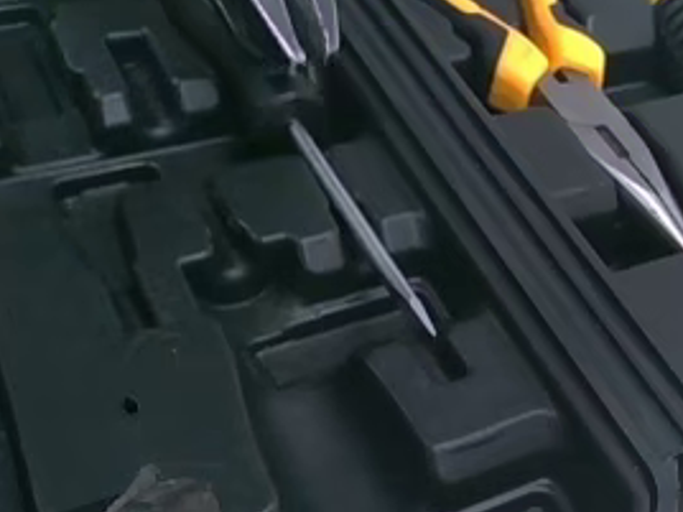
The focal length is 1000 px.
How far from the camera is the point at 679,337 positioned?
0.678 feet

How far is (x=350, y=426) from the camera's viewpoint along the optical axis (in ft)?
0.653

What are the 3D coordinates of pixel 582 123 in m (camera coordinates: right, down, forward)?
(0.062, -0.034, 0.256)

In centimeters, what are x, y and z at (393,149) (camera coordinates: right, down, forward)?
(1.3, -2.5, 24.3)

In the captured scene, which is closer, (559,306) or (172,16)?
(559,306)

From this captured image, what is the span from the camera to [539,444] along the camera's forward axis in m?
0.192

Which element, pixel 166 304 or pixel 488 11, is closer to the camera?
pixel 166 304

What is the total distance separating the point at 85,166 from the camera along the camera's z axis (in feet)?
0.808

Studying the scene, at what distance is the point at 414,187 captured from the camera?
0.777 feet

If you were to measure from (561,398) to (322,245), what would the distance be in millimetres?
63

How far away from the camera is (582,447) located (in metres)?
0.191

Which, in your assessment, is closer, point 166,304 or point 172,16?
point 166,304

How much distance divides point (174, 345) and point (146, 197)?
4.4 centimetres

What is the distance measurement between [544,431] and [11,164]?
0.133 m

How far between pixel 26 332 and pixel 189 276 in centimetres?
3.4

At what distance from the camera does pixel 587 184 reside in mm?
241

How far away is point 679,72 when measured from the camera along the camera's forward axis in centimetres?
28.9

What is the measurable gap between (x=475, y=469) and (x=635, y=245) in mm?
84

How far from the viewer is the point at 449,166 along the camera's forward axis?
0.236 metres

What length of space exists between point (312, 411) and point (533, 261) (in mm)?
60

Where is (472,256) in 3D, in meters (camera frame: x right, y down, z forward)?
(0.029, 0.000, 0.219)
